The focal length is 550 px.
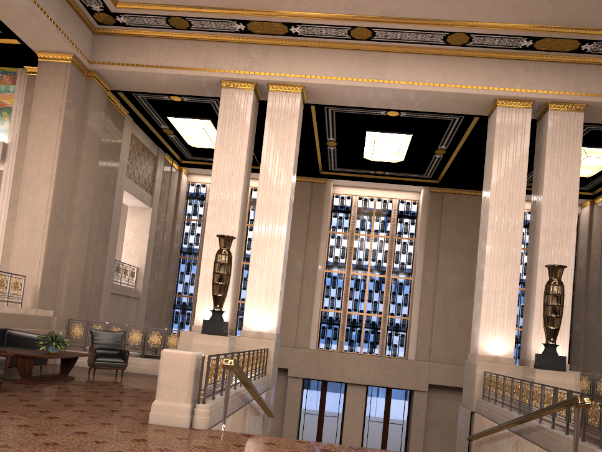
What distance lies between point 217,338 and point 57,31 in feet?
21.9

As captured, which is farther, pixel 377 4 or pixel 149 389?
pixel 377 4

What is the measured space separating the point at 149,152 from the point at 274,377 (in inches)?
336

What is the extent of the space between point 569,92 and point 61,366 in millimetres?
10919

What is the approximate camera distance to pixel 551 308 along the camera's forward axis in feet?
30.8

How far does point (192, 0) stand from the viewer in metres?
11.2

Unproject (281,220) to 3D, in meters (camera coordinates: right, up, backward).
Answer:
(-0.41, 0.11, -11.52)

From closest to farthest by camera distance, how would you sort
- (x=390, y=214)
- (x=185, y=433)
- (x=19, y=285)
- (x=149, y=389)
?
(x=185, y=433) → (x=149, y=389) → (x=19, y=285) → (x=390, y=214)

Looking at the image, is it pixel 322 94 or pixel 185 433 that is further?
pixel 322 94

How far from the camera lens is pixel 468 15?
10737 mm

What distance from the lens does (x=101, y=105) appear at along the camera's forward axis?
1289 centimetres

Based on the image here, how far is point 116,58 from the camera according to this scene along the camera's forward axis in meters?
12.3

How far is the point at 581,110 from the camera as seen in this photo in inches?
453

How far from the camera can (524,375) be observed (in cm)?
953

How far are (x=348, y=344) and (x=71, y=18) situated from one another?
39.5 ft

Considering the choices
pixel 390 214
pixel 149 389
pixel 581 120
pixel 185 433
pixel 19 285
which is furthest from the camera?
pixel 390 214

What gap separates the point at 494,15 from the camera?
10649mm

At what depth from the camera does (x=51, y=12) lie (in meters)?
10.9

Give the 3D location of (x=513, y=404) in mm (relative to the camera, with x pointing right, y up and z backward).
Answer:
(4060, -3398, -10139)

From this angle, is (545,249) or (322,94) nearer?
(545,249)

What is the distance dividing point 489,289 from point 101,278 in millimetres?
9131

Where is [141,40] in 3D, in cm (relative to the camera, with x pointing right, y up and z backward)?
(-344, 393, -1237)

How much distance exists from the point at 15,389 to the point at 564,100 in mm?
11149
